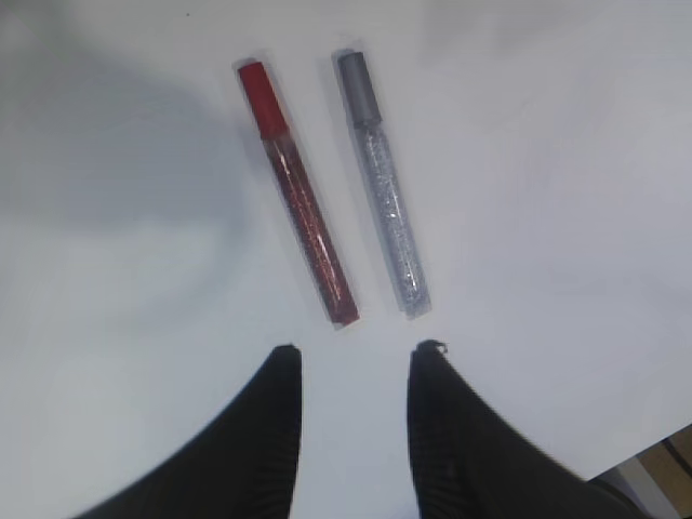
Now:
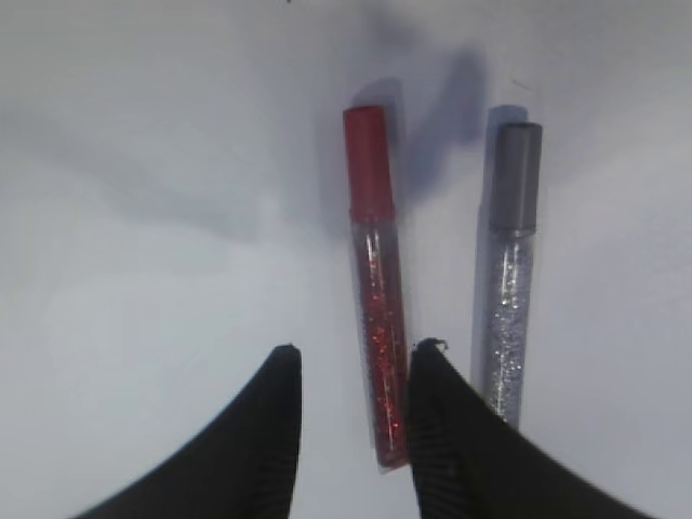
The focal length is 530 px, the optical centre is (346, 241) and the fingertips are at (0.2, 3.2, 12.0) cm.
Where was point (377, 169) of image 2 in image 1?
[268, 99]
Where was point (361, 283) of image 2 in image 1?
[281, 184]
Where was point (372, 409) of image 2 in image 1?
[315, 277]
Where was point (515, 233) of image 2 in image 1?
[367, 122]
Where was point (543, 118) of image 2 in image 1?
[362, 47]
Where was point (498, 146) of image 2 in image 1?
[342, 73]
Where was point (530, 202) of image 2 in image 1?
[371, 101]
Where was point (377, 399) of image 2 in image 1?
[316, 267]
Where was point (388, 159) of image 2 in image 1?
[274, 95]
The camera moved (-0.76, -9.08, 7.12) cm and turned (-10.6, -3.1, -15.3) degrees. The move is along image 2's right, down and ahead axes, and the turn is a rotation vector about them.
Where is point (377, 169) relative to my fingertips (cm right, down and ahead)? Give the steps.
Same point in image 1: (268, 99)
Lens distortion: small
Without the rotation = (268, 99) rotated by (10.6, 3.1, 15.3) degrees = (349, -24)
Shift in y = -24 - 169 = -193 px
Pixels from centre = -24 - 241 = -265 px
Depth = (focal length * move down - pixels from centre * move ahead) / shift = (530 * (-9.08) - (-265) * 7.12) / (-193) = (-4812.4 - (-1886.8)) / (-193) = -2925.6 / (-193) = 15.2 cm
Right of the camera = (x - centre x) * depth / focal length = (377 - 346) * 15.2 / 530 = 0.9 cm
Down from the camera = (y - centre y) * depth / focal length = (169 - 241) * 15.2 / 530 = -2.1 cm
Offset = (right, down, depth) - fingertips = (0.9, -2.1, 15.2) - (0.2, 3.2, 12.0) = (0.7, -5.3, 3.2) cm
Would the fingertips close on that exact spot? no
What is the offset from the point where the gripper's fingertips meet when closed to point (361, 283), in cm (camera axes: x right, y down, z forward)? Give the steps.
Same point in image 1: (281, 184)
Lens distortion: small
Without the rotation = (281, 184) rotated by (10.6, 3.1, 15.3) degrees = (339, 71)
Shift in y = 71 - 283 = -212 px
Pixels from centre = 71 - 241 = -170 px
Depth = (focal length * move down - pixels from centre * move ahead) / shift = (530 * (-9.08) - (-170) * 7.12) / (-212) = (-4812.4 - (-1210.4)) / (-212) = -3602 / (-212) = 17.0 cm
Right of the camera = (x - centre x) * depth / focal length = (361 - 346) * 17.0 / 530 = 0.5 cm
Down from the camera = (y - centre y) * depth / focal length = (283 - 241) * 17.0 / 530 = 1.3 cm
Offset = (right, down, depth) - fingertips = (0.5, 1.3, 17.0) - (0.2, 3.2, 12.0) = (0.3, -1.9, 5.0) cm
Would the fingertips close on that exact spot? no
